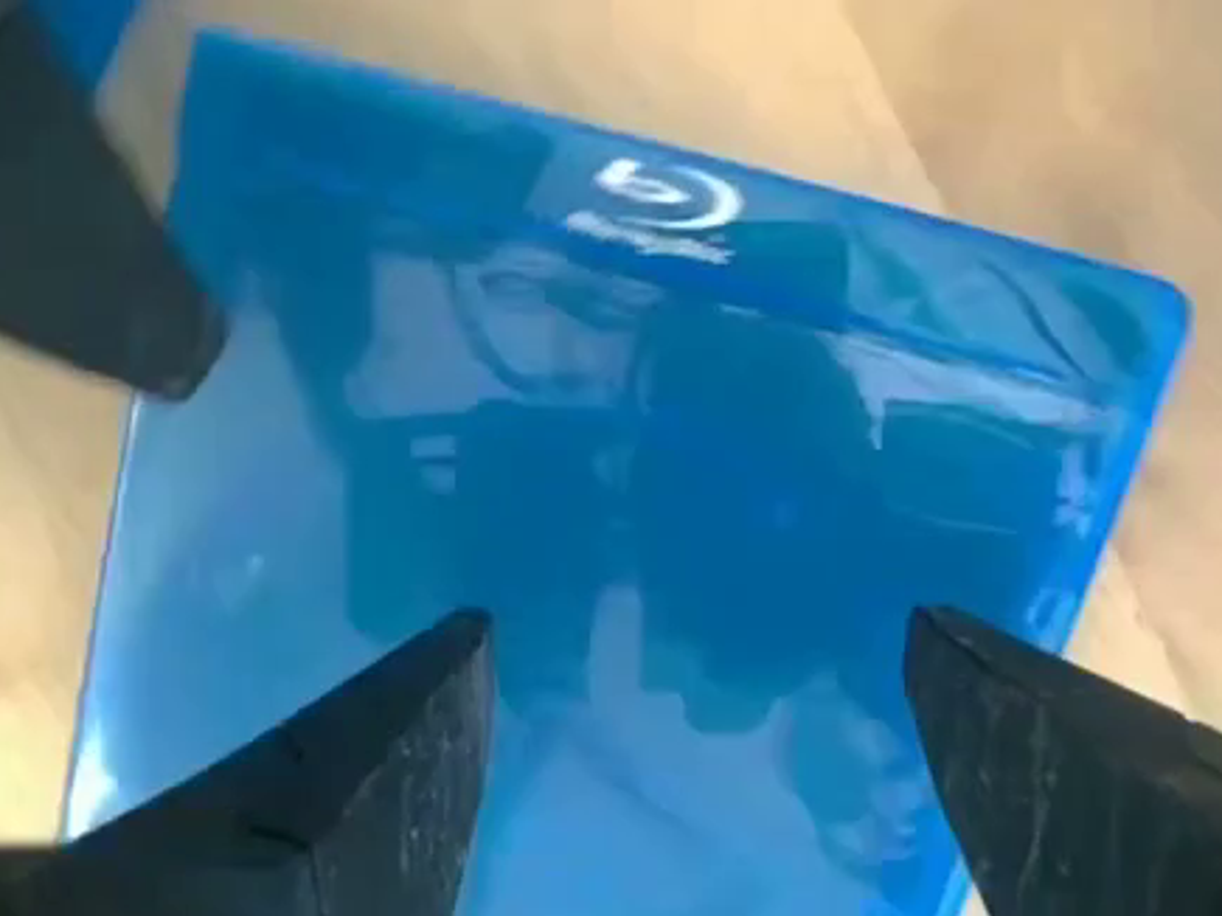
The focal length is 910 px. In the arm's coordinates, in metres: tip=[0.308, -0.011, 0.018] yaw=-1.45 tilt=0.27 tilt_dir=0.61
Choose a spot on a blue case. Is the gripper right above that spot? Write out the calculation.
Blue case: at (641, 507)
Going straight down, the gripper lands at: (704, 615)
Offset right in the picture ≈ -0.009 m
Offset up in the picture ≈ 0.015 m
Picture right, in the arm's axes = (cos(yaw), sin(yaw)) = (cos(-1.45), sin(-1.45)) = (0.121, -0.993)
Picture up, in the arm's axes = (-sin(yaw), cos(yaw)) = (0.993, 0.121)
Move = offset right · picture right + offset up · picture up = -0.009 · (0.121, -0.993) + 0.015 · (0.993, 0.121) = (0.014, 0.011) m
New position = tip + move = (0.308, -0.011) + (0.014, 0.011) = (0.322, 0.000) m
Distance to move = √(0.014² + 0.011²) = 0.018 m
Lined up (within 0.02 m)? 0.018 < 0.02, so yes
